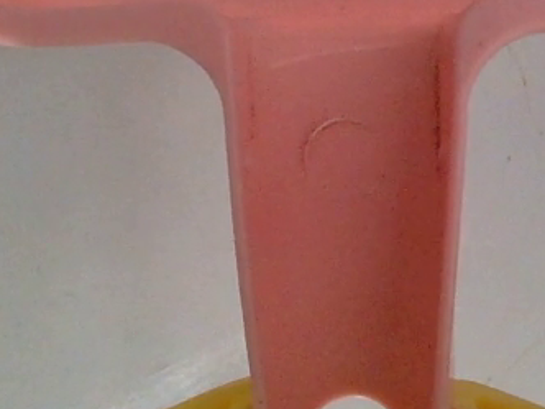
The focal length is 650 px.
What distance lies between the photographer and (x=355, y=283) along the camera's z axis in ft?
0.25

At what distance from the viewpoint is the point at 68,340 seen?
0.680 feet

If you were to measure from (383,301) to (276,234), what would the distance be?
0.59 inches

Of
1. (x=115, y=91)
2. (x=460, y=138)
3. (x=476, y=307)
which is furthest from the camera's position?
(x=476, y=307)

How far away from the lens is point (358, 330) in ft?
0.25

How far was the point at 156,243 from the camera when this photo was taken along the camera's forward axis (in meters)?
0.21

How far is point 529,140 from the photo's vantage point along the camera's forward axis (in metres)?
0.25

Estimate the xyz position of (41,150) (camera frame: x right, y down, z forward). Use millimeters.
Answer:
(-66, -16, 195)

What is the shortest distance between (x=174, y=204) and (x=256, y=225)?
141 mm

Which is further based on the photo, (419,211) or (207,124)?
(207,124)

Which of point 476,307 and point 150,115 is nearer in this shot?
point 150,115

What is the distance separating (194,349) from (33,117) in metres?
0.09

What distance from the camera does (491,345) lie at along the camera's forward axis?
26.1 centimetres

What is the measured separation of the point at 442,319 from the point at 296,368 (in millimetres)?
18

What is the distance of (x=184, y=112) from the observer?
206 mm

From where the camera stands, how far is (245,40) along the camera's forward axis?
6.9cm

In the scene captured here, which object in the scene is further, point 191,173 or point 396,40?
point 191,173

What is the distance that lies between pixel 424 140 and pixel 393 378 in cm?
2.9

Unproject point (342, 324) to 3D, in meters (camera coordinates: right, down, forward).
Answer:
(0.008, 0.014, 0.076)

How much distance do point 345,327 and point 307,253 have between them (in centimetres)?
1.0

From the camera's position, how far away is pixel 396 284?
0.244ft

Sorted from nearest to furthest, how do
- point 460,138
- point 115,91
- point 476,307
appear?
point 460,138, point 115,91, point 476,307

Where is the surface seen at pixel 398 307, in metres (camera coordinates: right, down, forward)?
(0.015, 0.012, 0.075)
